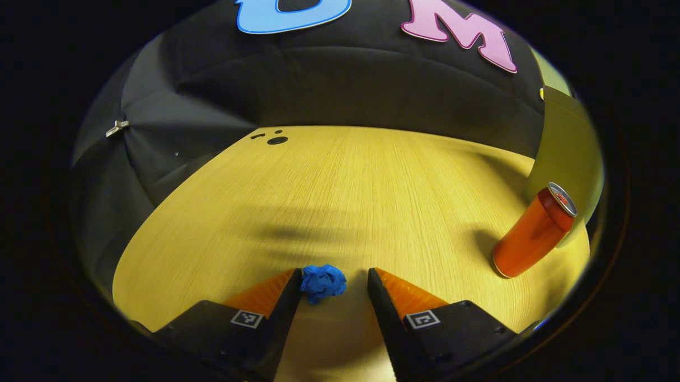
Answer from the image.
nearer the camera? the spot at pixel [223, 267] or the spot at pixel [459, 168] the spot at pixel [223, 267]
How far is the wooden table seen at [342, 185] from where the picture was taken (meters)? 0.258 metres
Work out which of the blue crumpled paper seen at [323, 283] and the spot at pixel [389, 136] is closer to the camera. the blue crumpled paper seen at [323, 283]
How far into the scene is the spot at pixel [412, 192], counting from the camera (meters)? 0.247 metres
